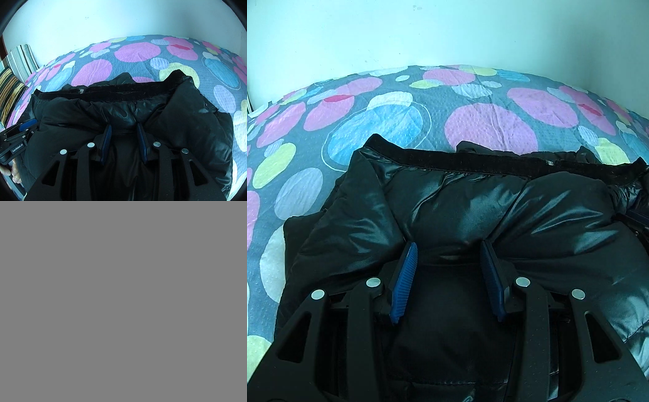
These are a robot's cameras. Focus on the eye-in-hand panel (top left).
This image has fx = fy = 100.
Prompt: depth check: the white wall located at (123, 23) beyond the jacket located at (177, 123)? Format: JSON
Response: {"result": true}

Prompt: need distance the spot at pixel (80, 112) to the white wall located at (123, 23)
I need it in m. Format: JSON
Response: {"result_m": 0.514}

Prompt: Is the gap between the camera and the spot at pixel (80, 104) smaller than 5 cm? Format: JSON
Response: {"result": false}

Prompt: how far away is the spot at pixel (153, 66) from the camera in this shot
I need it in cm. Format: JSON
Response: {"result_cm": 21.0}

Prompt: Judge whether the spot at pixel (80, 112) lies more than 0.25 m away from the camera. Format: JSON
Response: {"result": false}

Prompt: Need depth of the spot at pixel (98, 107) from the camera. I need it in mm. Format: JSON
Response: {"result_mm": 117}

